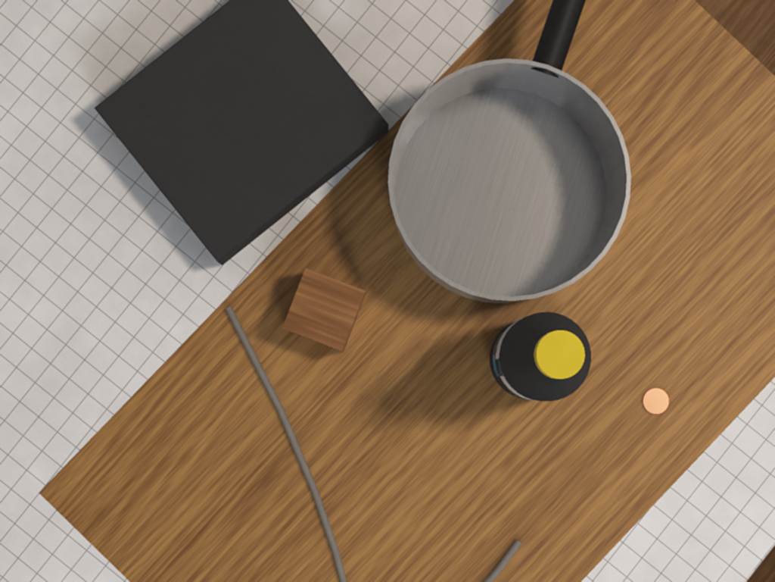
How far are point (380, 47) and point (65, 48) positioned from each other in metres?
0.238

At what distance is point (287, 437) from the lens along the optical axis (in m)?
1.304

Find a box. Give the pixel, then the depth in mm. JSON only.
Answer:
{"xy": [242, 121], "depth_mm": 1273}

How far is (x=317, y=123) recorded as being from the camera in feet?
4.176

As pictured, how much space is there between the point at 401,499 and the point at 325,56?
0.333m

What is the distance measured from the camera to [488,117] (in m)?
1.312

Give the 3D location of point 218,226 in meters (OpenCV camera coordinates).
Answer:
(-0.123, -0.047, 1.269)

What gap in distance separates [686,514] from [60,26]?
596 mm

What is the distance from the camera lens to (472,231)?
4.291 ft

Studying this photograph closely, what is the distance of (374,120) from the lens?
50.12 inches

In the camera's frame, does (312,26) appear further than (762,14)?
No

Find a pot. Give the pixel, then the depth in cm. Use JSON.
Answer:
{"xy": [511, 174], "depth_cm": 131.0}

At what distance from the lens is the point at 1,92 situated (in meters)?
1.317

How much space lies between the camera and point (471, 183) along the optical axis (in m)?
1.310

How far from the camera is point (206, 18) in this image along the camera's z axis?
4.190ft

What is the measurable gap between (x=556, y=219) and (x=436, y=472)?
0.210m

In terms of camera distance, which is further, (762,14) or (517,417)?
(762,14)

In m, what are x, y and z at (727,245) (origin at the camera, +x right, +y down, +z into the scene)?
(0.256, -0.034, 1.312)
